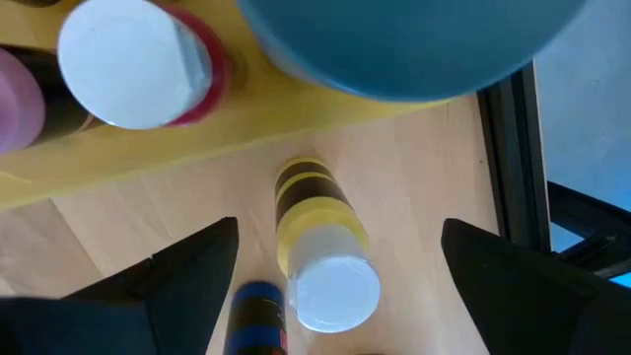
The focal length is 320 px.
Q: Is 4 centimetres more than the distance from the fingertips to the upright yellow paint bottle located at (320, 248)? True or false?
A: true
